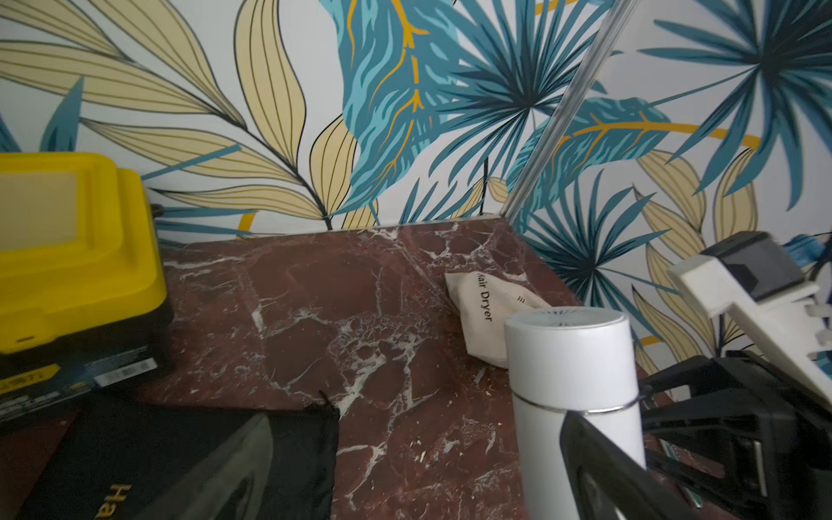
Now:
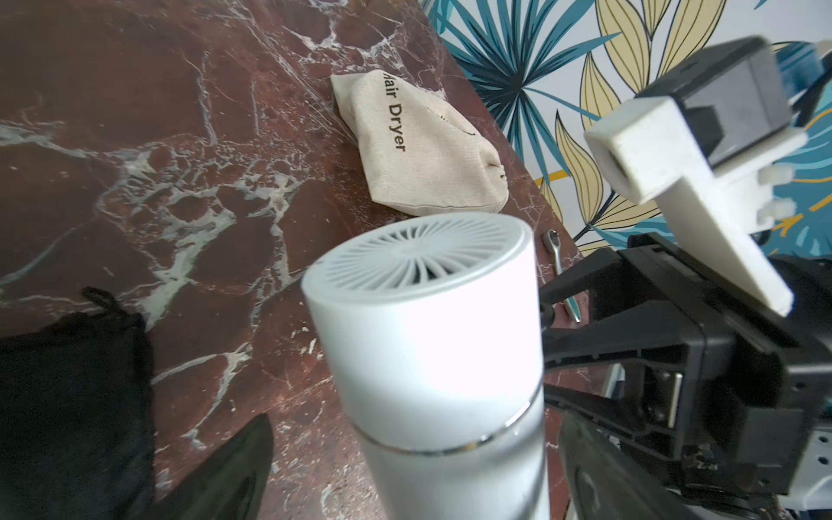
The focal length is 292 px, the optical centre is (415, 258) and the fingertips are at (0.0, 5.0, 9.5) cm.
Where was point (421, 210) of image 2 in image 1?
[503, 362]
